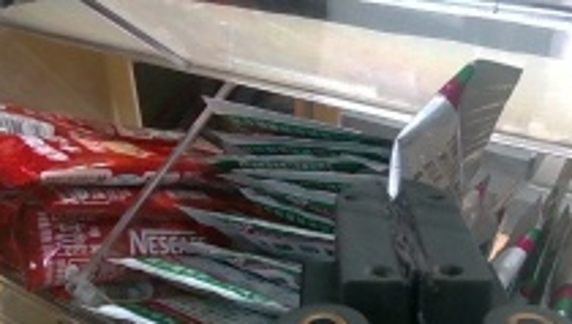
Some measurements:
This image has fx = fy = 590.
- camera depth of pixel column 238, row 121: 20 centimetres
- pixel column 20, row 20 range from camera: 26 centimetres
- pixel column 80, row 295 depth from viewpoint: 18 centimetres
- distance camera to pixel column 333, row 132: 18 centimetres
